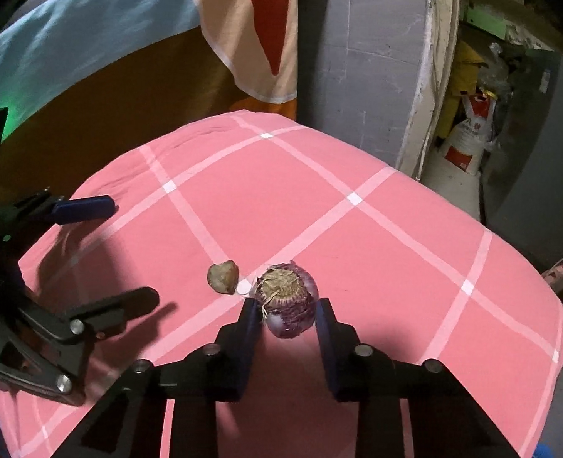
Between pixel x=189, y=409 and pixel x=476, y=325, which is nearer the lens?
=> Should be pixel x=189, y=409.
Is it the case that pixel x=425, y=246 is closer to the camera than pixel x=121, y=120? Write 1 for yes and 0 for no.
=> 1
Pixel x=367, y=357 — depth?
=> Close to 7.0 cm.
15 cm: is pixel x=224, y=352 farther than that from the camera? Write 1 for yes and 0 for no.
=> 0
Where along the depth axis is pixel x=465, y=365, counting from the camera?
=> It's 8.7 cm away.
